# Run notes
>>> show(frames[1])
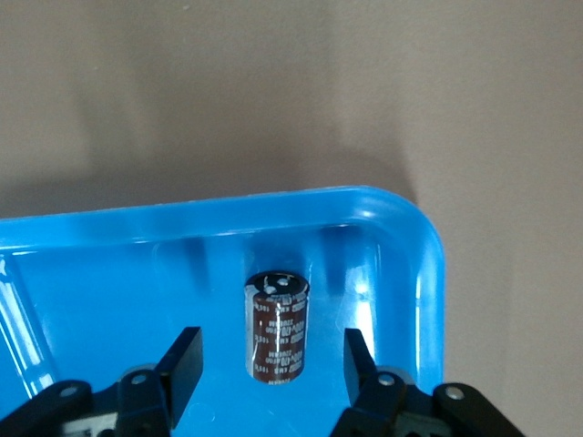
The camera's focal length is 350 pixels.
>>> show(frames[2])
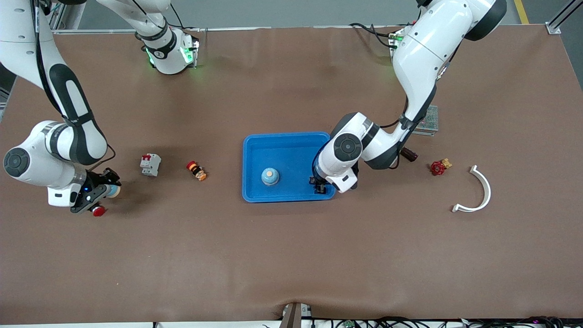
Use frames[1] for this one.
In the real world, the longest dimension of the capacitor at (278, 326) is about 53 millimeters.
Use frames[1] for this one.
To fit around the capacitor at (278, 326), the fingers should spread 27 millimeters.
